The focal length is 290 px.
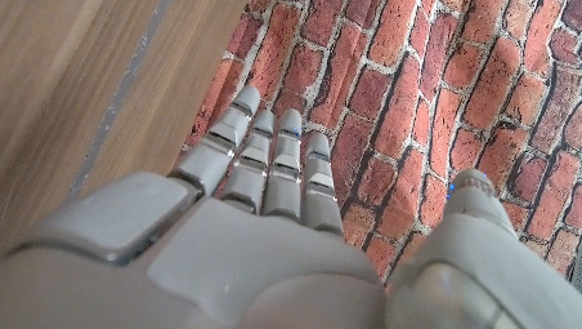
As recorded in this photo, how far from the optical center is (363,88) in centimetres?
54.0

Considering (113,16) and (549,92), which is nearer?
(113,16)

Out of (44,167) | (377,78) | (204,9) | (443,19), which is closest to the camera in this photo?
(44,167)

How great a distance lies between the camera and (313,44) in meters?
0.549

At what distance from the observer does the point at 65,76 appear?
0.199 meters

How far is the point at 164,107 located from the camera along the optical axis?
38.1 cm

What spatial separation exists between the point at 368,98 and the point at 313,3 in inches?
8.06

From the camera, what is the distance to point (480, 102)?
1.938 feet

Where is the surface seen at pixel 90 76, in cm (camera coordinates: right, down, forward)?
(-15.0, -6.2, 22.3)

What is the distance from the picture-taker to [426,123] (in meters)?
0.574

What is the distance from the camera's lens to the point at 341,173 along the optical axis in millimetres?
563

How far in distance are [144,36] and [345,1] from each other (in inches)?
16.12

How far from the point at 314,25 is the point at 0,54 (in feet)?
1.587

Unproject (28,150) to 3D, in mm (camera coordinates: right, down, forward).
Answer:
(-170, -9, 196)

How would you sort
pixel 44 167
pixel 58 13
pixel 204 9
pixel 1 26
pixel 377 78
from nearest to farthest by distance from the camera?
pixel 1 26 → pixel 58 13 → pixel 44 167 → pixel 204 9 → pixel 377 78

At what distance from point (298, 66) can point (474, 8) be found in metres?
0.405

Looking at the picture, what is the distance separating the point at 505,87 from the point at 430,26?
7.65 inches

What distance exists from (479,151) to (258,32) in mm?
528

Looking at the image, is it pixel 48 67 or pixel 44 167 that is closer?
pixel 48 67

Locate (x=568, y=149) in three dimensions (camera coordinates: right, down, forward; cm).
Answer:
(59.0, -3.1, 57.4)

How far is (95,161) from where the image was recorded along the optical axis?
0.908ft

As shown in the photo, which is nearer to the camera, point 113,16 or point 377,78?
point 113,16

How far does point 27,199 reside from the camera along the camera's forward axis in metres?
0.214
